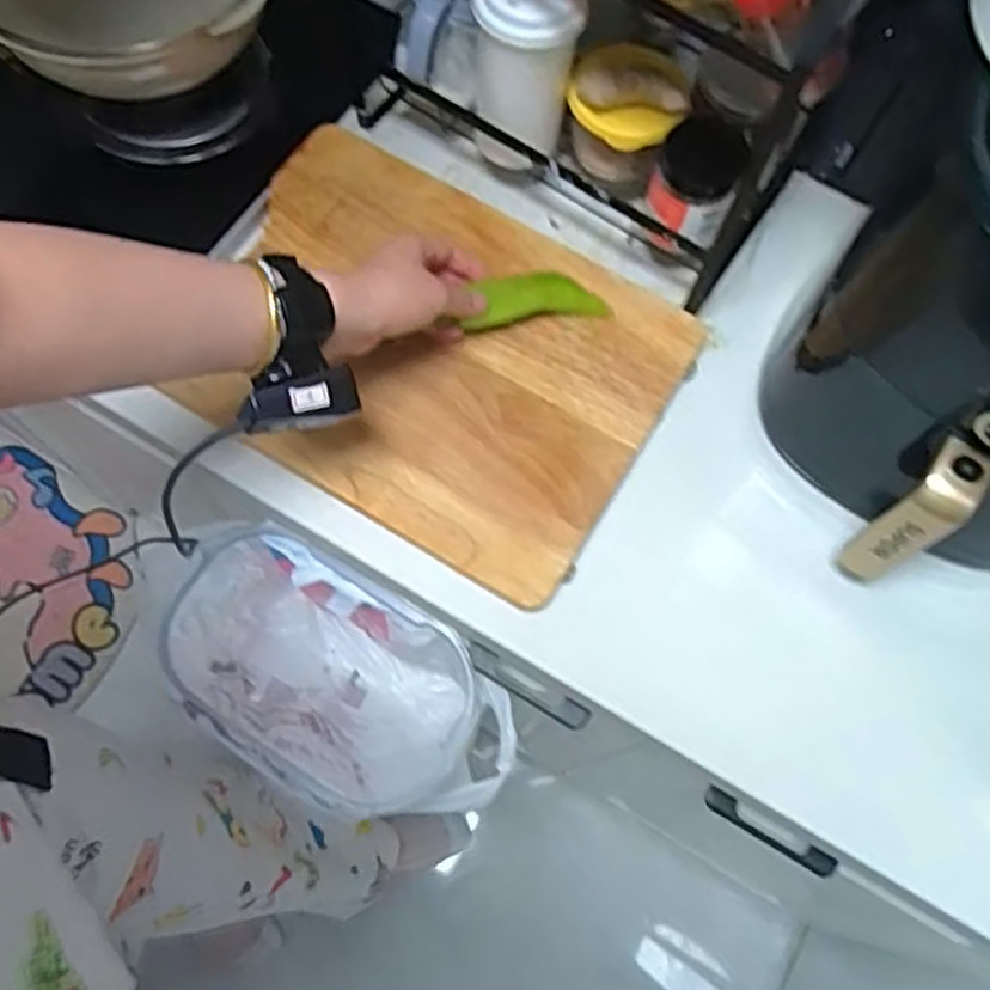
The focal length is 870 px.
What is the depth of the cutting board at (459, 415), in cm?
69.0
